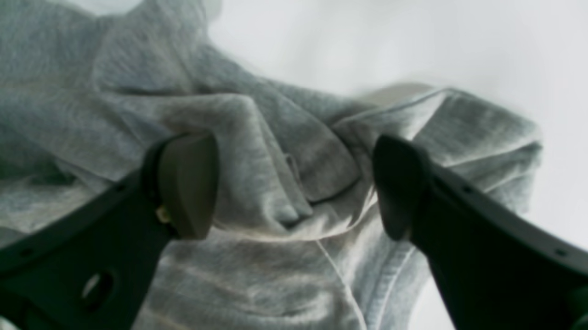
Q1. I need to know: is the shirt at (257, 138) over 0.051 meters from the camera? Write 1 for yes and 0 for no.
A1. 1

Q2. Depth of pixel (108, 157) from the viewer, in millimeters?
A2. 110 millimeters.

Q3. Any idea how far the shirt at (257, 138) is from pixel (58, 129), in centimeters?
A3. 9.0 centimeters.

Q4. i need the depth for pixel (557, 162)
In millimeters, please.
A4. 131 millimeters.

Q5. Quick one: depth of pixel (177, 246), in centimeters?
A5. 11.6 centimeters.

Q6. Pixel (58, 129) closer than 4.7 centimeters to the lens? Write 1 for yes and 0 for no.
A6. 0

